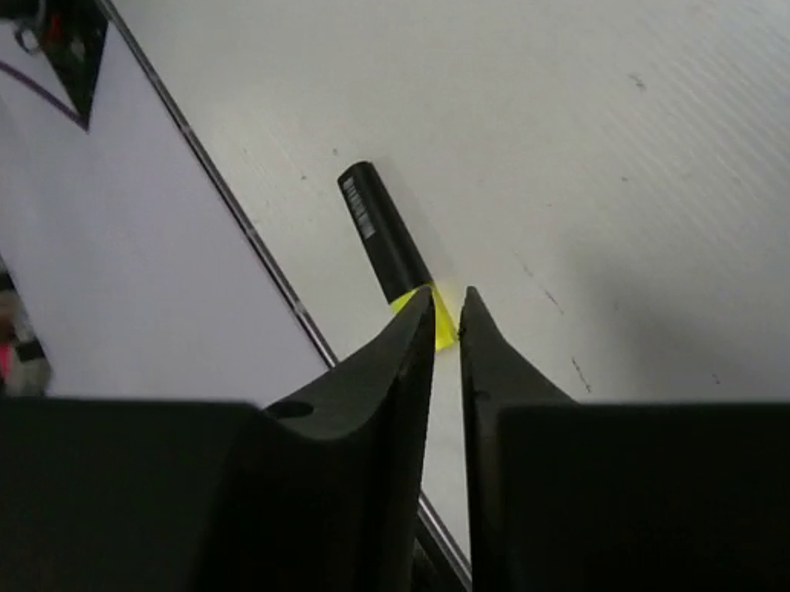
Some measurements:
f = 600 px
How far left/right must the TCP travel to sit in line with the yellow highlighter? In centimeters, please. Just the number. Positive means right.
-3.3
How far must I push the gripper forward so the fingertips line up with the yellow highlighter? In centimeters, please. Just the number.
9.9
